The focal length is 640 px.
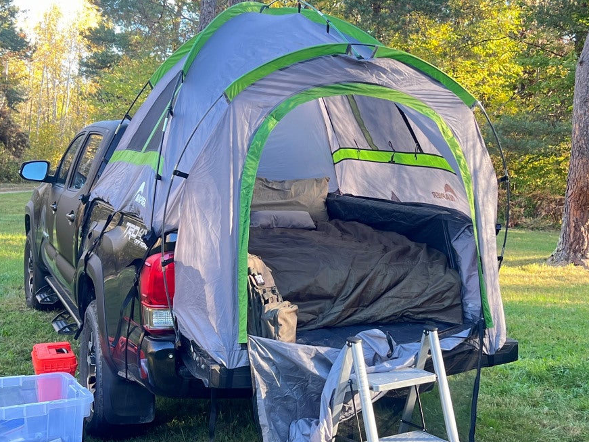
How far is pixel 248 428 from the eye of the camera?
3.72 m

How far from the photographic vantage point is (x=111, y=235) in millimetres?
3445

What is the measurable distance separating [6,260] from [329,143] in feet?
18.1

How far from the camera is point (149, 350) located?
2.89m

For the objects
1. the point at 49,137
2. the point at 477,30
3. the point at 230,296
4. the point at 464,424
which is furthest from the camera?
the point at 49,137

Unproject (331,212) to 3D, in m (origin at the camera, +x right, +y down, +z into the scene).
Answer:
(0.33, -0.07, 5.71)

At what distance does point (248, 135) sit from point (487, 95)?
785 inches

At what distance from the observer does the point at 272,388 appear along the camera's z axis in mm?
2901

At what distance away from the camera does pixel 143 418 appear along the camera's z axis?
331 cm

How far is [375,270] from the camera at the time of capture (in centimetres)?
393

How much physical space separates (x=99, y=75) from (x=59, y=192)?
24.1 meters

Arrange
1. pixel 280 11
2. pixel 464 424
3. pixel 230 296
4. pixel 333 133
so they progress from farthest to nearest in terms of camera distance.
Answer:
pixel 333 133
pixel 280 11
pixel 464 424
pixel 230 296

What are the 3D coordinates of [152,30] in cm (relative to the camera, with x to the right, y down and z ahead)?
(-482, -646, 2163)

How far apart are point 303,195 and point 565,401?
255 cm

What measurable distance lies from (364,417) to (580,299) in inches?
241

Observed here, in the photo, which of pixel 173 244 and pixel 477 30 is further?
pixel 477 30

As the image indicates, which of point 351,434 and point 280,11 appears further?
point 280,11

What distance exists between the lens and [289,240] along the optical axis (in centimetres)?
438

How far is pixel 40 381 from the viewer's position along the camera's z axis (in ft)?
10.3

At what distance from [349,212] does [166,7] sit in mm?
16179

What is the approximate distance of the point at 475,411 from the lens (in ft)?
11.3

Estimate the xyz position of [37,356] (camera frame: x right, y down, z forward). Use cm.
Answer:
(-154, 81, 379)

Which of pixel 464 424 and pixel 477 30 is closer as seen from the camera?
pixel 464 424
